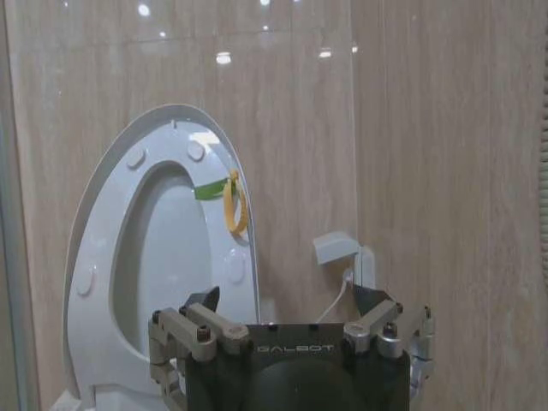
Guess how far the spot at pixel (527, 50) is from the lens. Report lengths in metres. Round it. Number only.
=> 0.29
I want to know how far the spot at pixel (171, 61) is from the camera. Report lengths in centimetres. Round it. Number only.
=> 86
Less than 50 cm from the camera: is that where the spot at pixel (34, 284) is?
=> Nope
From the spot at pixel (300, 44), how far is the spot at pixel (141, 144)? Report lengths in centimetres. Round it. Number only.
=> 53
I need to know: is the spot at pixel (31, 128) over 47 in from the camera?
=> Nope
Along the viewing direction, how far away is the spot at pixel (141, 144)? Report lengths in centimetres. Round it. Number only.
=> 62
